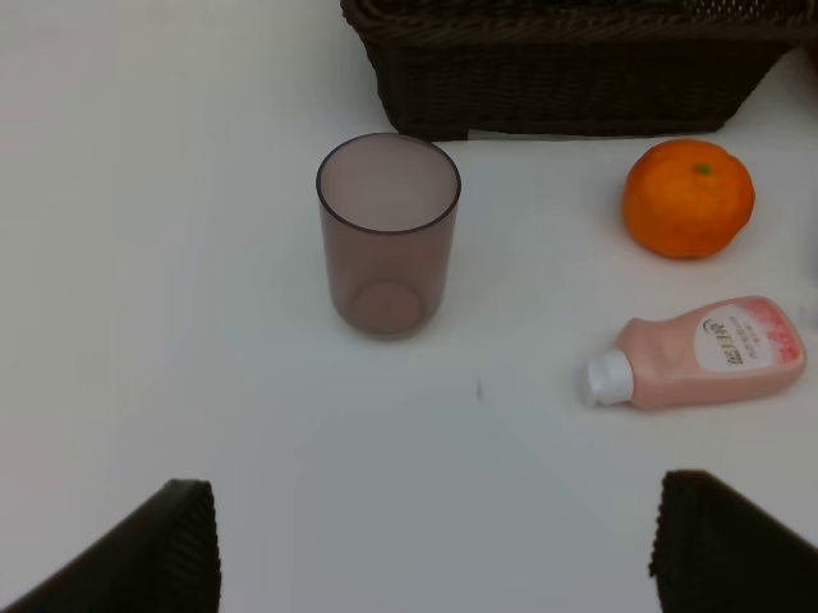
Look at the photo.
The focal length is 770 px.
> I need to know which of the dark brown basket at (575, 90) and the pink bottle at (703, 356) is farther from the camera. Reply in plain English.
Comparing how far the dark brown basket at (575, 90) and the pink bottle at (703, 356) are from the camera, the farther is the dark brown basket.
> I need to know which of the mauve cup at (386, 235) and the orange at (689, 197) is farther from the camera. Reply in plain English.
Comparing how far the mauve cup at (386, 235) and the orange at (689, 197) are from the camera, the farther is the orange.
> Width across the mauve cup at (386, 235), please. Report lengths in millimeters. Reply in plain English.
To grasp the mauve cup at (386, 235), the gripper must open about 66 millimeters.
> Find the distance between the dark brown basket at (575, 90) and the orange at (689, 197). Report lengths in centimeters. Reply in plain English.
The direct distance between the dark brown basket at (575, 90) and the orange at (689, 197) works out to 10.6 centimeters.
